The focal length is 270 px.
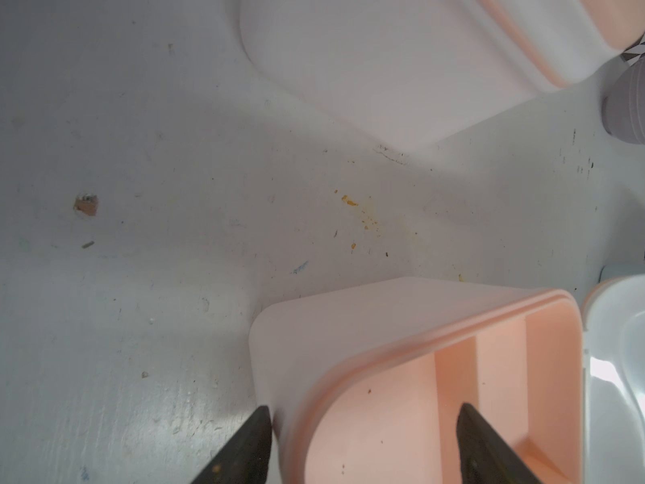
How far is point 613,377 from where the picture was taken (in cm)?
14.1

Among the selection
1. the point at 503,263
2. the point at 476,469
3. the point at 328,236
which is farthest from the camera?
the point at 503,263

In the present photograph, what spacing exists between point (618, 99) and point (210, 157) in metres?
0.55

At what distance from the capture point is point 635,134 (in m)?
0.36

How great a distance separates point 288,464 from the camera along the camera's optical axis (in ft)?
0.23

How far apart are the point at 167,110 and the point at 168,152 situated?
0.02 m

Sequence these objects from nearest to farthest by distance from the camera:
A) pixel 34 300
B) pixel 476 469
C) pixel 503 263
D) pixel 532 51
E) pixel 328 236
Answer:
1. pixel 476 469
2. pixel 532 51
3. pixel 34 300
4. pixel 328 236
5. pixel 503 263

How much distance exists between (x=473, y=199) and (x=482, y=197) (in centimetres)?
1.5

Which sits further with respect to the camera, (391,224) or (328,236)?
(391,224)

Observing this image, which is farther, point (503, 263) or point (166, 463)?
point (503, 263)

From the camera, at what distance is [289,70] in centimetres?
17.8

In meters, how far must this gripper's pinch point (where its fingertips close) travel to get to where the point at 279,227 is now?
0.13

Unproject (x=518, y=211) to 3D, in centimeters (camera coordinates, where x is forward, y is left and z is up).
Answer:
(31.8, -24.5, 3.5)

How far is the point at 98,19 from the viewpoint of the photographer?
16.7 cm

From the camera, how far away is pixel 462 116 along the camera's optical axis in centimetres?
15.9

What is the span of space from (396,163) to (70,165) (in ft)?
0.72

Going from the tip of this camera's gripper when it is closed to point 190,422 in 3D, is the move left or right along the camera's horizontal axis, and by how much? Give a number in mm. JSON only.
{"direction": "left", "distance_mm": 95}

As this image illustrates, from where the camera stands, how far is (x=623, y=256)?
1.489 feet

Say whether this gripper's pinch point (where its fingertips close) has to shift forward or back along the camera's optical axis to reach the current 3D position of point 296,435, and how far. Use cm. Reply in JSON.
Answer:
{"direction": "back", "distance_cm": 2.0}

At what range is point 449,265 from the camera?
27.0 centimetres

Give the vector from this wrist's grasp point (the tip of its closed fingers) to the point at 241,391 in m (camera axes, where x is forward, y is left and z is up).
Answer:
(0.099, 0.065, -0.043)

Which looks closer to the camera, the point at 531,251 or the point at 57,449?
the point at 57,449

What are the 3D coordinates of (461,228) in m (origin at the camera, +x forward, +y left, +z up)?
(0.276, -0.149, 0.013)

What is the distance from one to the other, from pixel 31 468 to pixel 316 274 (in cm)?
18.3

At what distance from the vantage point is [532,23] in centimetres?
10.0

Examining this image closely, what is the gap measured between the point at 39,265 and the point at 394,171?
240mm

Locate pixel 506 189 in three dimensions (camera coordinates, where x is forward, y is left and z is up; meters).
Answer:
(0.308, -0.221, 0.059)
